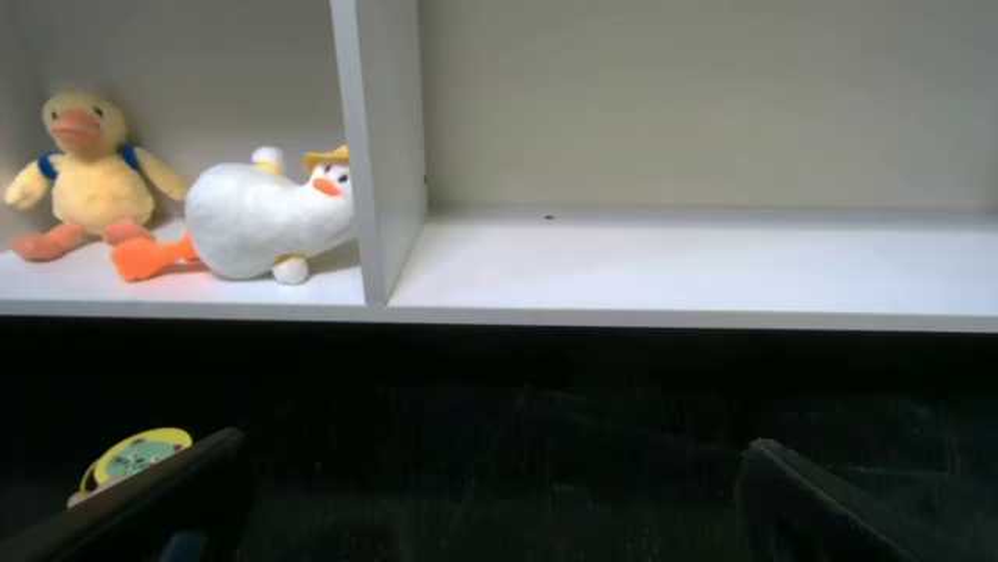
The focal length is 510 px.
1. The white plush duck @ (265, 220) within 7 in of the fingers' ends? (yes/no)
no
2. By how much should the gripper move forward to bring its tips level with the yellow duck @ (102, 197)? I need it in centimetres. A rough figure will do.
About 29 cm, forward only.
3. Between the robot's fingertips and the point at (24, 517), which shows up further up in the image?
The robot's fingertips are further up in the image.
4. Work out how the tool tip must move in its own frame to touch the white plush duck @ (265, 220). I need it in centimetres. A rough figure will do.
You'd move 15 cm to the left, 4 cm down and 22 cm forward.
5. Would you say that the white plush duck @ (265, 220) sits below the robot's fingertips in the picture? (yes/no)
No.
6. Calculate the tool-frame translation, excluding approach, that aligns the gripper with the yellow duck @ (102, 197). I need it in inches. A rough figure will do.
Aligning the claw with the yellow duck @ (102, 197) in the tool frame takes 12 in to the left and 2 in down.
